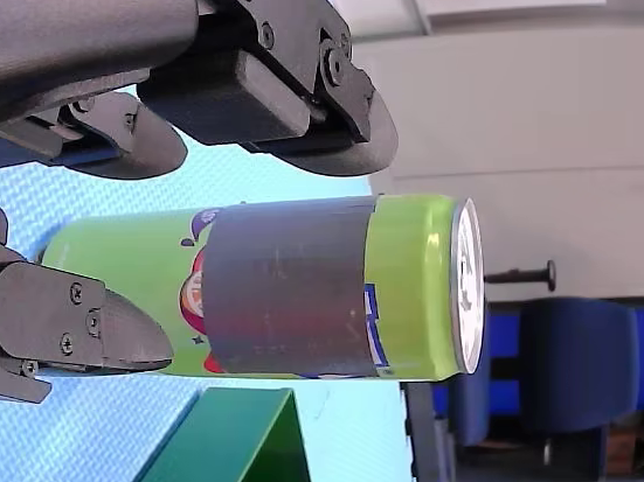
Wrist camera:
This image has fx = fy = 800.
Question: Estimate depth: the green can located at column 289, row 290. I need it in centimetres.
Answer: 22.2 cm.

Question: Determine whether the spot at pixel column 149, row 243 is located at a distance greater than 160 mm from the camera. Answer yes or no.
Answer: Yes.

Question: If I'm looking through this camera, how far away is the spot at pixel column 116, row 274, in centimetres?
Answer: 24.0 cm.

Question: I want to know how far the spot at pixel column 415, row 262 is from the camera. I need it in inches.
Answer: 8.4 in.

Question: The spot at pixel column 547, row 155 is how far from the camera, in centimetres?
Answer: 235.7 cm.

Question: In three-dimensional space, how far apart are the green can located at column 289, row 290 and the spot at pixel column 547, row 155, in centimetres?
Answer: 227.1 cm.

